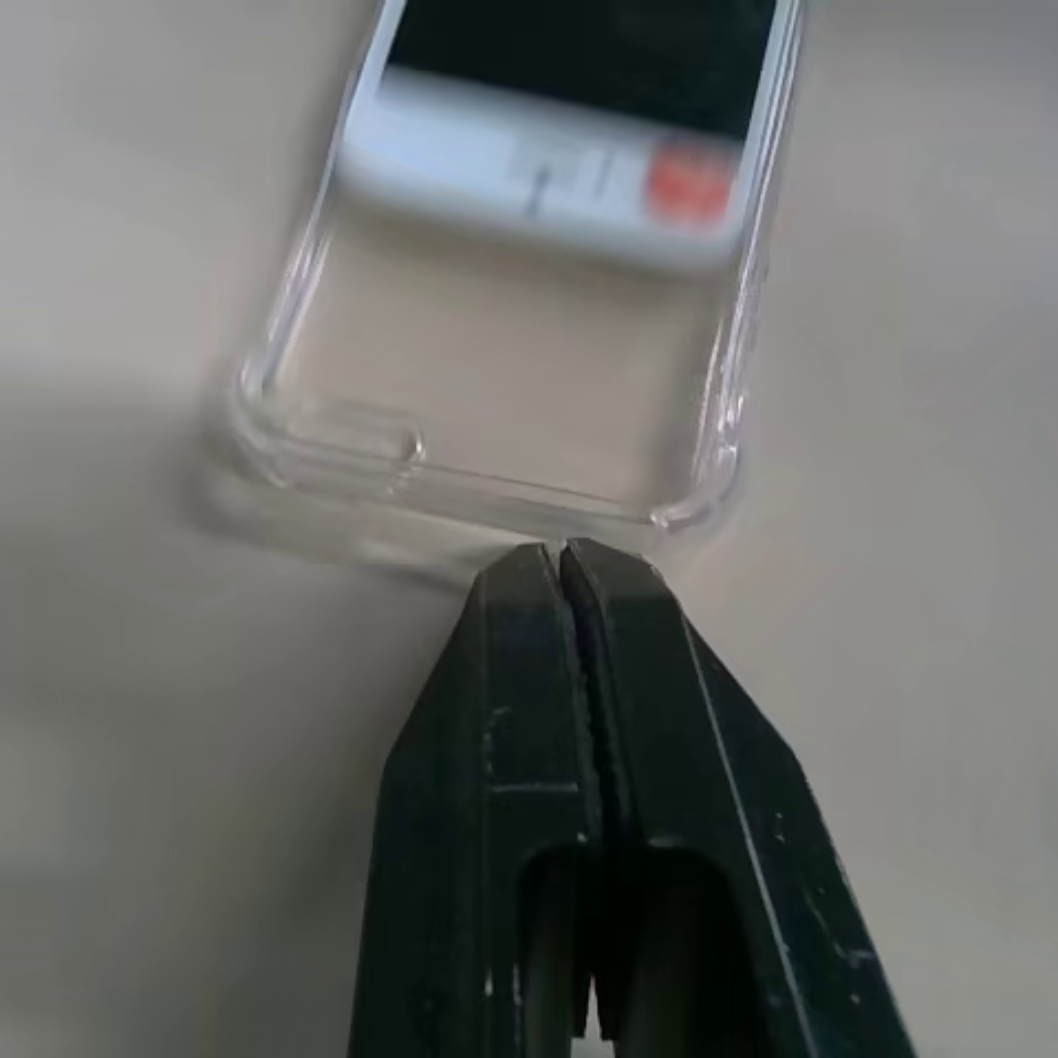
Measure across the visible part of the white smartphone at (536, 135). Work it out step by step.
True span ≈ 5.6 cm
Edges: (340, 135), (770, 135)
Span in the image = 770 − 340 = 430 px
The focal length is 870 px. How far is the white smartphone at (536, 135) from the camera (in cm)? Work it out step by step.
Depth = focal length × true span / span in the image = 870 × 5.6 / 430 = 11.3 cm
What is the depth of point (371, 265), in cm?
11.0
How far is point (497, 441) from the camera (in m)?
0.104
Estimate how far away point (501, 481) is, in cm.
10.3
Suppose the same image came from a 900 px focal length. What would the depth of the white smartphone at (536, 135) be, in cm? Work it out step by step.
Depth = focal length × true span / span in the image = 900 × 5.6 / 430 = 11.7 cm
